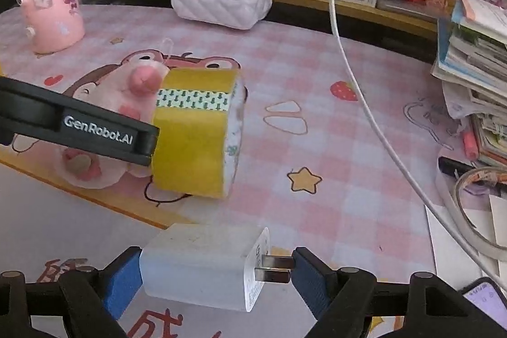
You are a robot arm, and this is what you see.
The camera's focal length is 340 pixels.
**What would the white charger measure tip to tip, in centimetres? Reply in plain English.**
At its longest, the white charger measures roughly 5.8 centimetres.

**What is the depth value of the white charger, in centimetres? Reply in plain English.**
The depth of the white charger is 11.8 centimetres.

